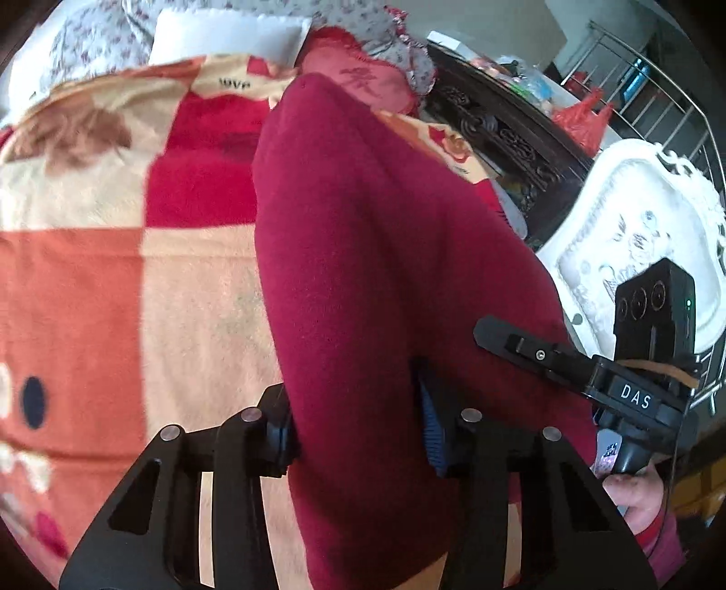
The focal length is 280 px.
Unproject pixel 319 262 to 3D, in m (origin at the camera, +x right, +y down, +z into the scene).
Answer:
(-0.014, -0.012, 0.097)

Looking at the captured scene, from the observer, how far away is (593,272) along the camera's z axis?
17.70 inches

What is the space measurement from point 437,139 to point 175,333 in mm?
710

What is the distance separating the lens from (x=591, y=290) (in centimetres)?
45.8

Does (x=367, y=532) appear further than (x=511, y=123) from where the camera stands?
No

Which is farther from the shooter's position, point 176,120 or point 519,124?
point 519,124

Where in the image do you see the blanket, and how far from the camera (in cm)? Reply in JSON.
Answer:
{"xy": [135, 282], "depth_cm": 13.0}

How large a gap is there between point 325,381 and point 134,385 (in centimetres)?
11.4

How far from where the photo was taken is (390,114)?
0.512m

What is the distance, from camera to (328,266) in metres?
0.097

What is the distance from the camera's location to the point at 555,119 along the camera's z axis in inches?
26.22

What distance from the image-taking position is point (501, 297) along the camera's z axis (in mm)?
149

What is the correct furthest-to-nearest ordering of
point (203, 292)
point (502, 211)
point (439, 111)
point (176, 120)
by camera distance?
1. point (439, 111)
2. point (502, 211)
3. point (176, 120)
4. point (203, 292)

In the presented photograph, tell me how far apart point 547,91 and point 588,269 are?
146.5 centimetres

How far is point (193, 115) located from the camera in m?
0.244

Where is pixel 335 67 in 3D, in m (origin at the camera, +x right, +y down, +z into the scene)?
(-0.064, -0.625, 0.571)

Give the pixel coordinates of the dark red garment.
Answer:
(389, 253)

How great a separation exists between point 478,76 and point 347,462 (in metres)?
1.290

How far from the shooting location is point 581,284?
47.7cm
